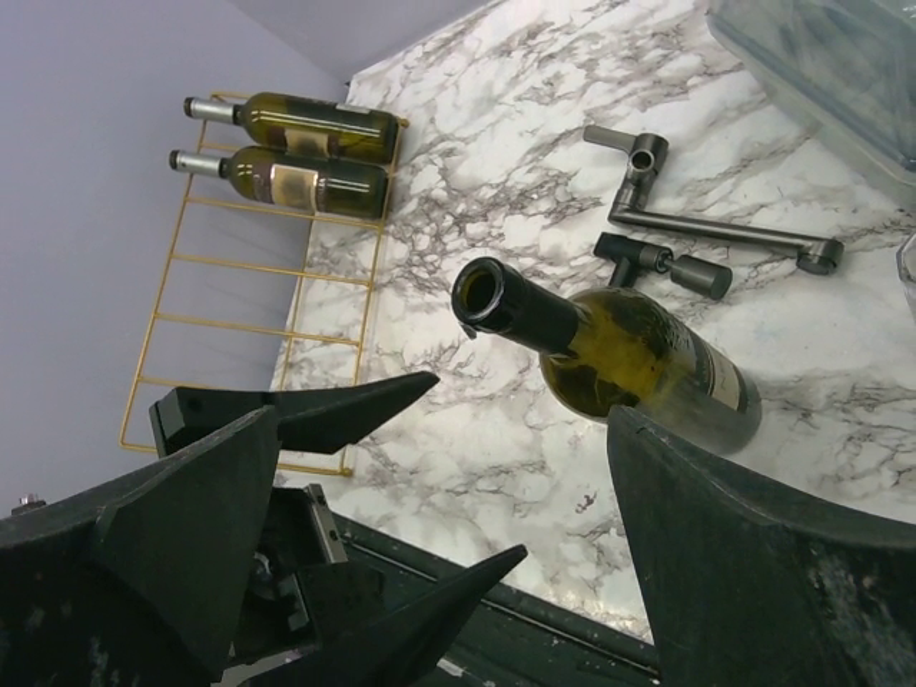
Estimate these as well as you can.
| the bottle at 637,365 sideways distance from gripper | right: 9.2 cm |
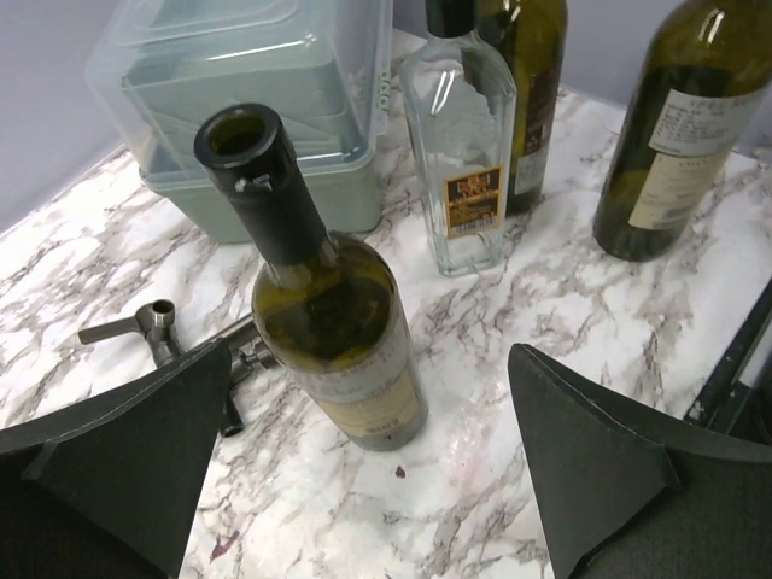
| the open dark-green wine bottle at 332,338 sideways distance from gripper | left: 1.9 cm |
